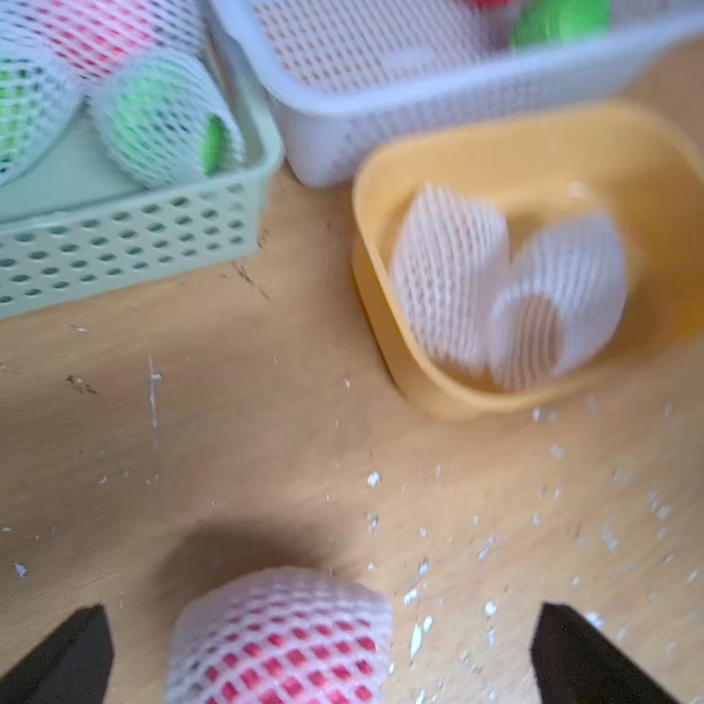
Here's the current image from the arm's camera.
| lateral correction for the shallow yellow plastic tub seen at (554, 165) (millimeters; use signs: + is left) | -173 |
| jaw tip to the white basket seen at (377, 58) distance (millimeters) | 408 |
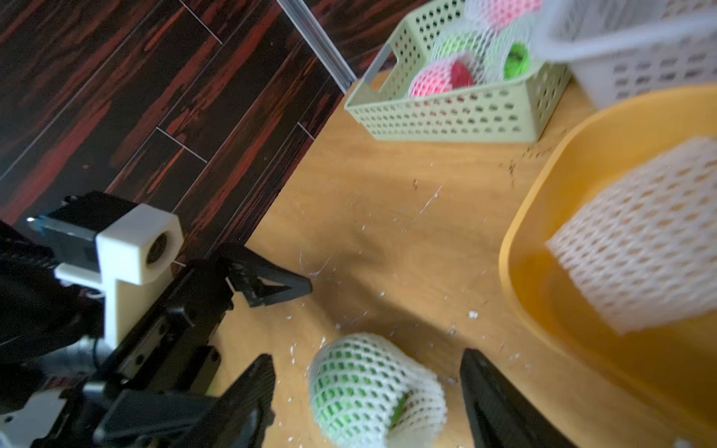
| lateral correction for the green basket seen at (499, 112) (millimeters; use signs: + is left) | -135 |
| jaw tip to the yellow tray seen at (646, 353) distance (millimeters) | 178 |
